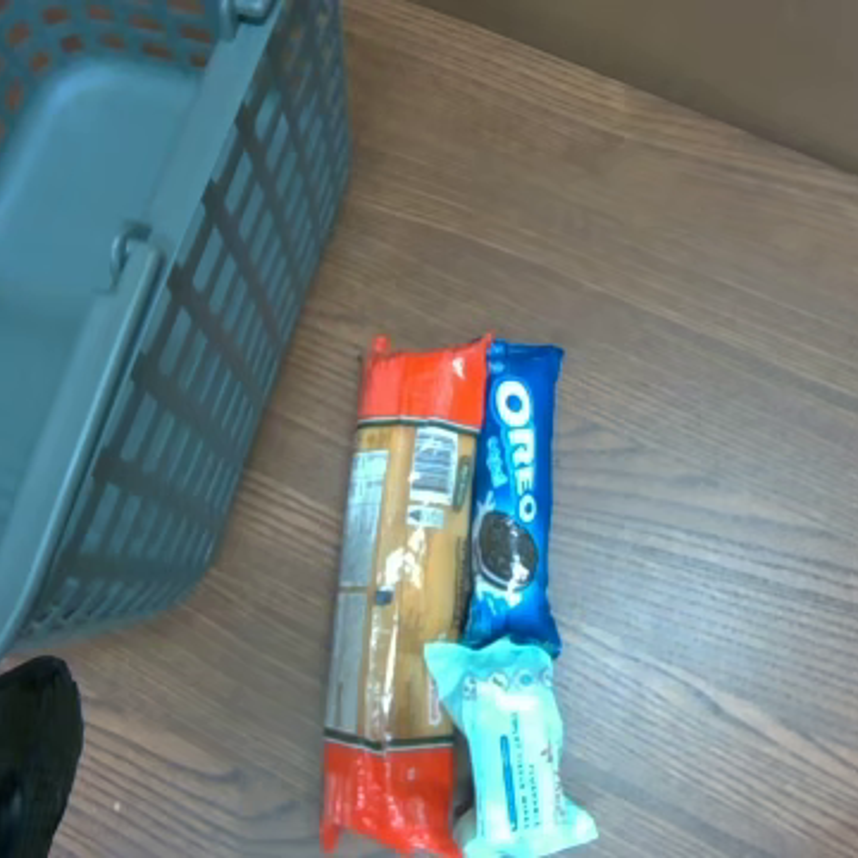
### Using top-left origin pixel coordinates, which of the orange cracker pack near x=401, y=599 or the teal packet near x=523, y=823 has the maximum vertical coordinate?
the teal packet

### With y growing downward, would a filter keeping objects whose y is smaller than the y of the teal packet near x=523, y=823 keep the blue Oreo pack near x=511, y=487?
yes

